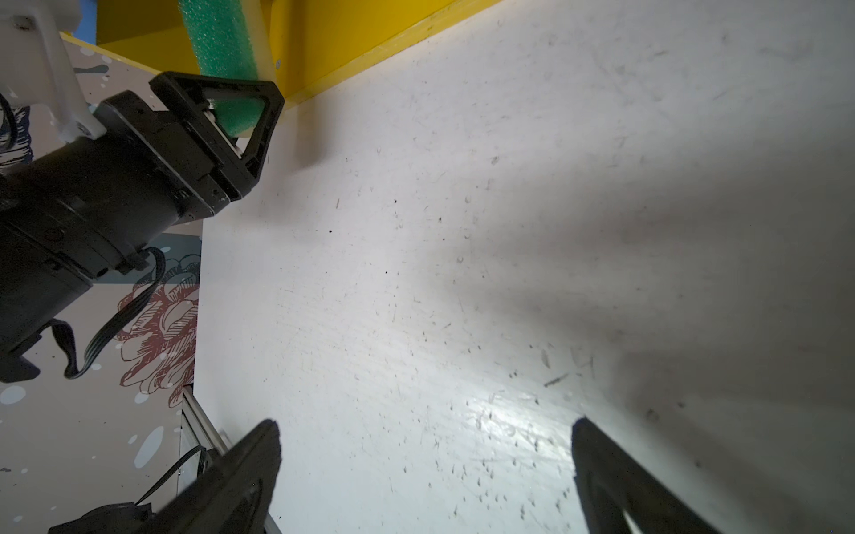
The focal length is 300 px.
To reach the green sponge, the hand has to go left.
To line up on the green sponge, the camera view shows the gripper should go up.
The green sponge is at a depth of 8.2 in.
